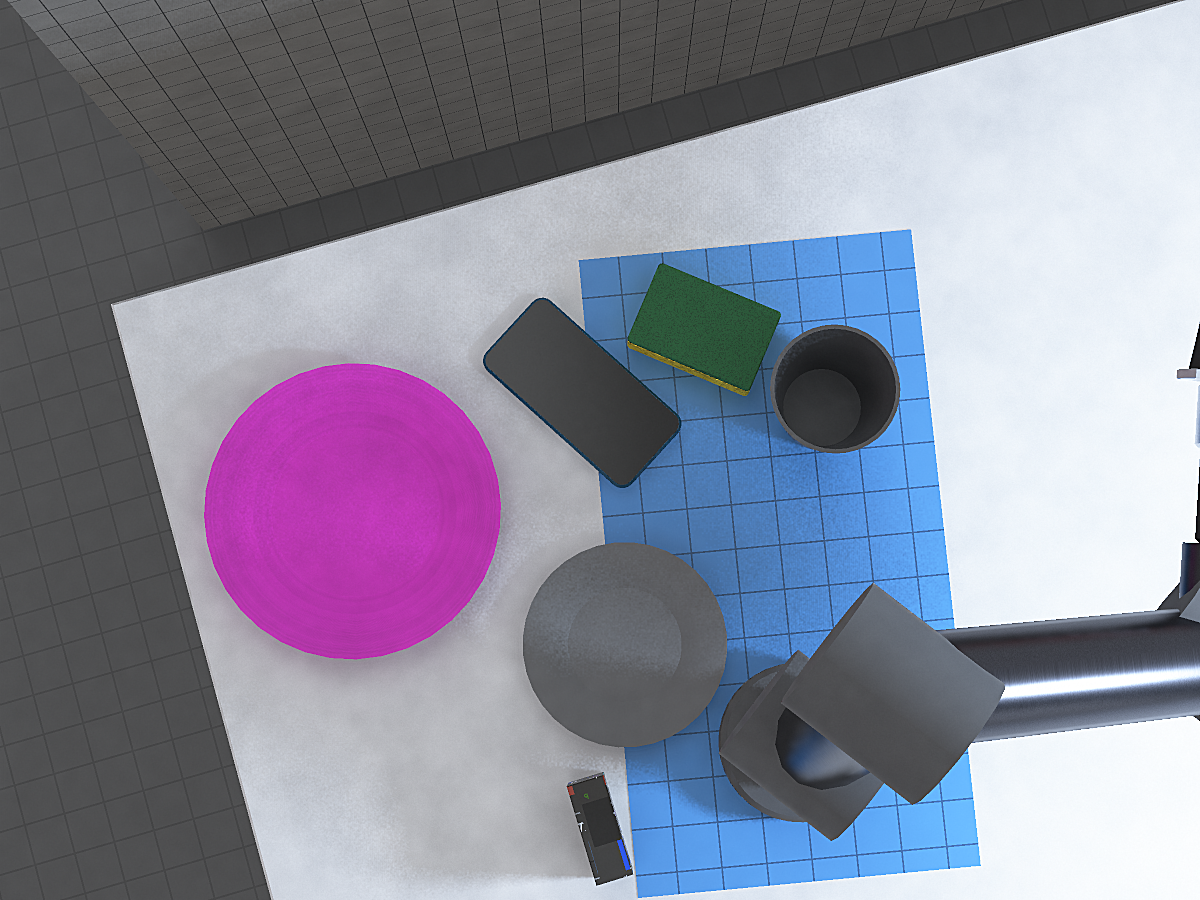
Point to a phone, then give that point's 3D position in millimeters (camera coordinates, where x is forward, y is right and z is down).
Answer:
[582,392], at (1723, -13, -42)

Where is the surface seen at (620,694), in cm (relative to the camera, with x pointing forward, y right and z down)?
(170.2, 1.5, 17.9)

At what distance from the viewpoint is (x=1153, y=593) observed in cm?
171.3

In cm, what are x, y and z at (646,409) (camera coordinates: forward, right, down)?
(172.1, 3.4, -3.0)

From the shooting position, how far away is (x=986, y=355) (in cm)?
173.3

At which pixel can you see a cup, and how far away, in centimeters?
[835,389], 172.6 centimeters

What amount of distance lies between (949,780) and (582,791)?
27.9cm

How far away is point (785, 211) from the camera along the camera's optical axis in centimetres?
174.6

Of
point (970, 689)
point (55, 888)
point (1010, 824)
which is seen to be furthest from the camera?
point (55, 888)

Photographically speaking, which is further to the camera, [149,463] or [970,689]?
[149,463]

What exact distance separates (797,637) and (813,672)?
1.369ft

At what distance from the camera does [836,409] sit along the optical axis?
1.725m

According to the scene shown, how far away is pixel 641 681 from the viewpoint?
1703 millimetres

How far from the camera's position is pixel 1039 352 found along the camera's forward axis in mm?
1733

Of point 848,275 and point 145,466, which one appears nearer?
point 848,275

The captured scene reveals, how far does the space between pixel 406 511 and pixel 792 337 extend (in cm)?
31.4

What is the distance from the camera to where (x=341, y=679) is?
170.9 centimetres

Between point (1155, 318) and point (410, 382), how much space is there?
0.555 m

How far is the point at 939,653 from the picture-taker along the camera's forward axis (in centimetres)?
130.3
